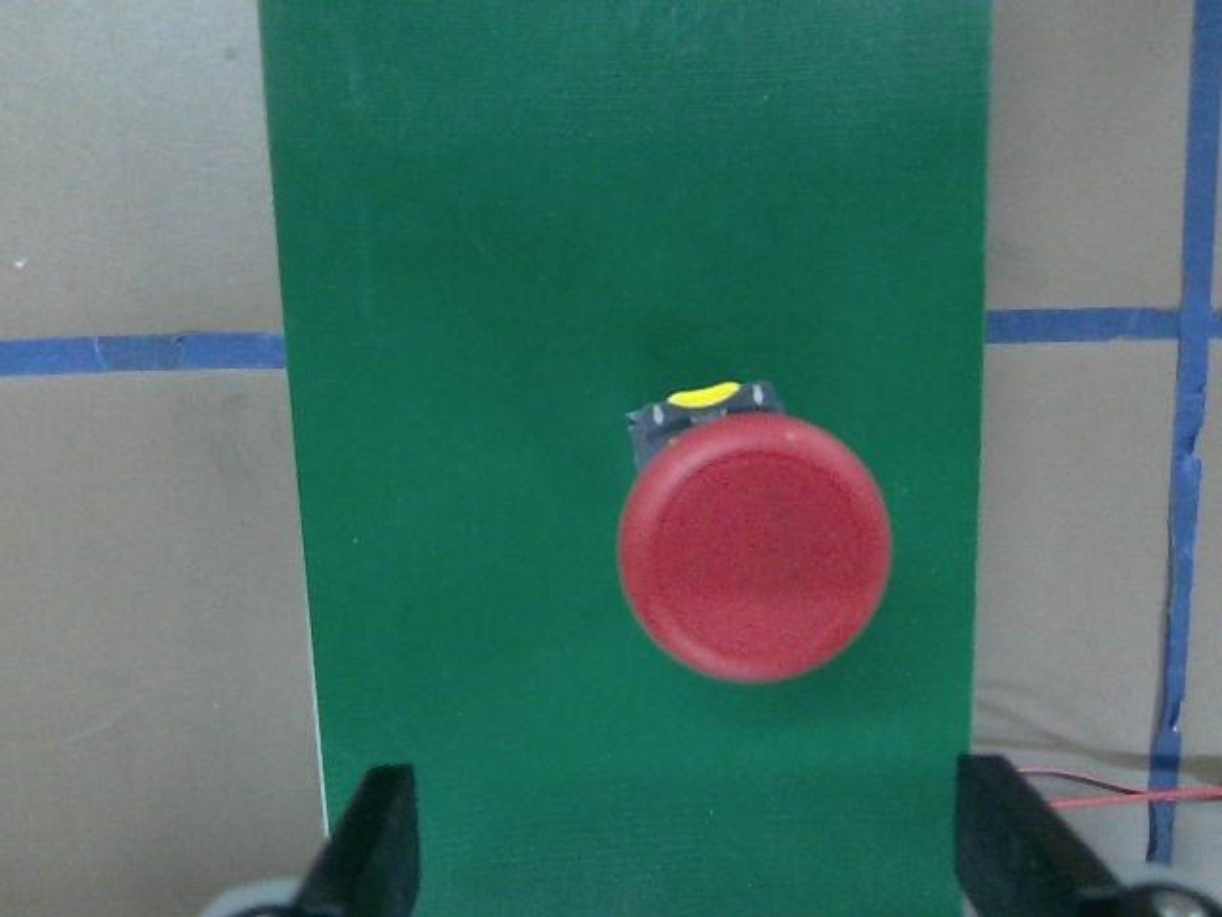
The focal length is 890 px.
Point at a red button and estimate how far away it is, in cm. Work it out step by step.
Position in the image: (755, 553)
Opposite edges: (619, 533), (890, 533)
Apparent span = 890 − 619 = 271 px
Actual span ≈ 4.8 cm
Depth = focal length × actual span / apparent span = 890 × 4.8 / 271 = 15.8 cm
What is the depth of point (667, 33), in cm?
18.1
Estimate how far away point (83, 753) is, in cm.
26.9
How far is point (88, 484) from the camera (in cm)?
25.8
